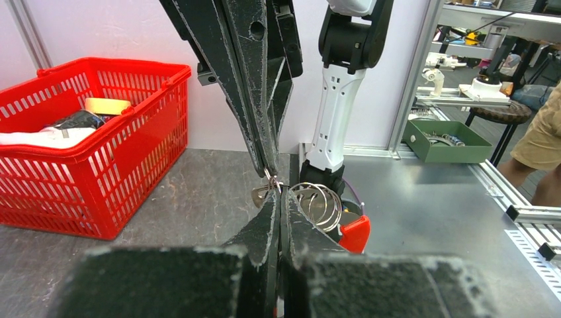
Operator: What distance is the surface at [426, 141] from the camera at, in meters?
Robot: 0.833 m, roughly.
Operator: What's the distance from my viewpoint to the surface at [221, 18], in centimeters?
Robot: Looks like 14.9 cm.
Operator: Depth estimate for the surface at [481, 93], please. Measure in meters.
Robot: Estimated at 1.238 m.
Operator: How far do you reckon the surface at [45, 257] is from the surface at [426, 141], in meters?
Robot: Roughly 0.947 m.
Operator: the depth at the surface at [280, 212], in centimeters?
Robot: Looks like 11.1 cm.
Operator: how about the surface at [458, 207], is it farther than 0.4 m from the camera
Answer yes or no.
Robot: Yes
